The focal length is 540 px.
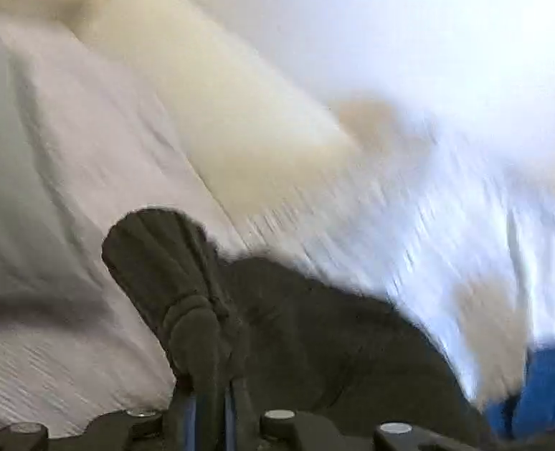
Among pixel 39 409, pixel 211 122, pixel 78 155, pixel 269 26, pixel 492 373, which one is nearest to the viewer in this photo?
pixel 39 409

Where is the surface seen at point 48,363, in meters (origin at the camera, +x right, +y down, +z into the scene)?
(-0.212, 0.127, 0.459)

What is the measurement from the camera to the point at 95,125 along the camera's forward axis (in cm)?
74.7

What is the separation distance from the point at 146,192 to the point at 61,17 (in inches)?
29.12

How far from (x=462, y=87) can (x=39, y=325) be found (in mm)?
739

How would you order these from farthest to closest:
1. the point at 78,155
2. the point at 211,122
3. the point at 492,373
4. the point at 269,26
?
the point at 269,26, the point at 211,122, the point at 78,155, the point at 492,373

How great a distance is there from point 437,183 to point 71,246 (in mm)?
444

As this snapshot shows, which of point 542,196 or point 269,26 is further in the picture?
point 269,26

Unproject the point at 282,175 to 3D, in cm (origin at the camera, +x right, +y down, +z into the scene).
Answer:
(0.8, -7.5, 80.2)

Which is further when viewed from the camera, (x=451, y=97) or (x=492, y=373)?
(x=451, y=97)

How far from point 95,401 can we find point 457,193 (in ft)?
1.633

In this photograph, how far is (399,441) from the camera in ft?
0.297

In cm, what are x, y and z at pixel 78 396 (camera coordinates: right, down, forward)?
(-18.0, 15.4, 45.0)

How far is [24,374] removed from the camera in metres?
0.438

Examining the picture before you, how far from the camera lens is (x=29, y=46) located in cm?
78.4

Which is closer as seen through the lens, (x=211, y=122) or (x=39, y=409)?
(x=39, y=409)

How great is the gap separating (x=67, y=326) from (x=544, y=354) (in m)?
0.467

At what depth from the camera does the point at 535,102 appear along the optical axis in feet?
2.599

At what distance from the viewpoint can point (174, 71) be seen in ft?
3.011

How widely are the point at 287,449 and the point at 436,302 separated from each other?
53.7cm

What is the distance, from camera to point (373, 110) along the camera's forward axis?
938mm

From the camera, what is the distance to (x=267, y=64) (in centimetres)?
94.8

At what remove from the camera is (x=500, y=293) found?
61.5cm
